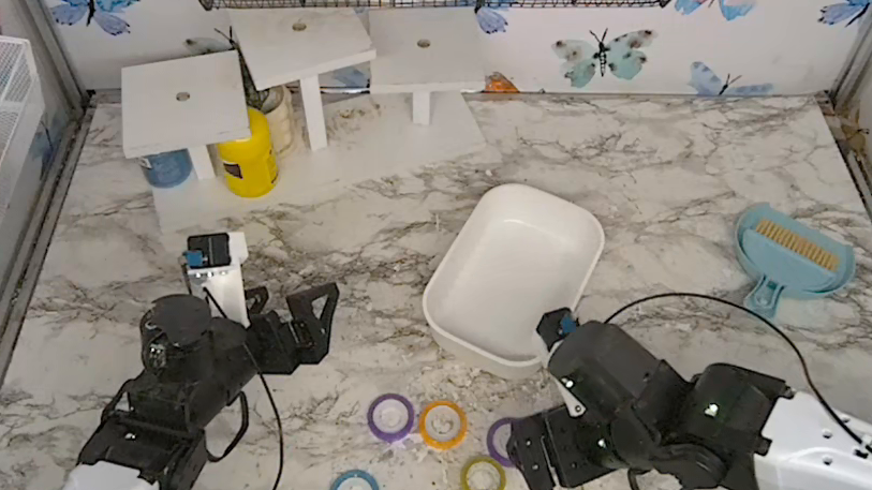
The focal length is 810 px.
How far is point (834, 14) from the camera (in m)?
1.166
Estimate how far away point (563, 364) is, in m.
0.636
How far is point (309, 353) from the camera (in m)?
0.759
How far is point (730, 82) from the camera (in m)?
1.249
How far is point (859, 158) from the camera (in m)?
1.220
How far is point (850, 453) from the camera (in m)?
0.511
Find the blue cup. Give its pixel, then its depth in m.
(172, 168), 1.077 m
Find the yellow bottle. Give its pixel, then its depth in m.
(248, 167), 1.040 m
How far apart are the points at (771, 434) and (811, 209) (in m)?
0.651
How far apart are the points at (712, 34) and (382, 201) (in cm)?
53.5
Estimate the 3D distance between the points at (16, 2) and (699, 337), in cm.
98.6
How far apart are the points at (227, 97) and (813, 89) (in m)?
0.894
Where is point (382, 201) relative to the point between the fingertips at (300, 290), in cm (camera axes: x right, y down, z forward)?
7.2, -8.4, 27.5
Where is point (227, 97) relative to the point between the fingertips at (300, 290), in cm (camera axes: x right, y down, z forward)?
-11.9, -21.9, 17.8
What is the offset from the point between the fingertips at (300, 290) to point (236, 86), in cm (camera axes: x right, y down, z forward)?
-10.9, -23.3, 18.4
